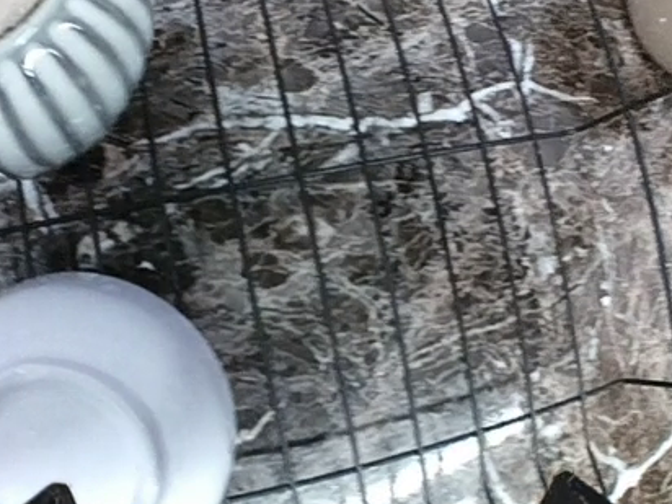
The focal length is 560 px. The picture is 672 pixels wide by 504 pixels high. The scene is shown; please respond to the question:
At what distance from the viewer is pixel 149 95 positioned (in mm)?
218

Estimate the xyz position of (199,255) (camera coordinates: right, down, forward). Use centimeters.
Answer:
(-5.4, 0.1, 21.8)

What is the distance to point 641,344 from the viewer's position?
269 millimetres

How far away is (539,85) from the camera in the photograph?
264 millimetres

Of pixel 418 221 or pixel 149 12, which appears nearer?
pixel 149 12

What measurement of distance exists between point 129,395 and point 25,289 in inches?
1.79

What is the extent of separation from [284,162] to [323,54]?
0.053 meters

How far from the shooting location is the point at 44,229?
0.204 meters

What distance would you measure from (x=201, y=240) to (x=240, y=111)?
56mm

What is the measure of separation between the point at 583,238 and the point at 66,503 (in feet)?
0.827

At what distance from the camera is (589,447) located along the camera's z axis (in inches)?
10.10

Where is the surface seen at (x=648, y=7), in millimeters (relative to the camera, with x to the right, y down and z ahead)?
(171, -128, 250)

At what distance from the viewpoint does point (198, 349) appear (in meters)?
0.171

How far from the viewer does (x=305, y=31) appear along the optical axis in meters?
0.236

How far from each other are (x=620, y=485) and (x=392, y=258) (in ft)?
0.599

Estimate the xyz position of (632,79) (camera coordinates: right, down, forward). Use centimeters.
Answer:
(17.2, -9.7, 28.2)

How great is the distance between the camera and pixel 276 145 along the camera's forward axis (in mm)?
229

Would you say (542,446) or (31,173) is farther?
(542,446)

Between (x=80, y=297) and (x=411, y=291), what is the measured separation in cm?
13.8

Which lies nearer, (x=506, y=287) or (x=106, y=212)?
(x=106, y=212)

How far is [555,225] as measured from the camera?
259 mm

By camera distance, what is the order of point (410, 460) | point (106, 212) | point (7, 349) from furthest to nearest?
point (410, 460), point (106, 212), point (7, 349)

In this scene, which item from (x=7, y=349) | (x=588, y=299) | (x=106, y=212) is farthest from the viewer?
(x=588, y=299)
